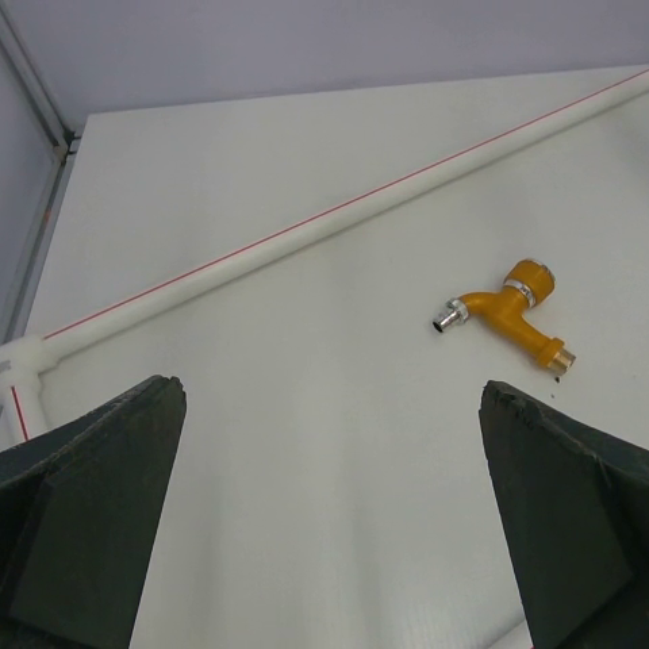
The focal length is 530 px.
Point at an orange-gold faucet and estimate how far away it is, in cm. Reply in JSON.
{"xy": [527, 284], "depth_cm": 44.9}
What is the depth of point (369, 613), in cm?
34.2
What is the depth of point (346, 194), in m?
0.567
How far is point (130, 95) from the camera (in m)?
0.660
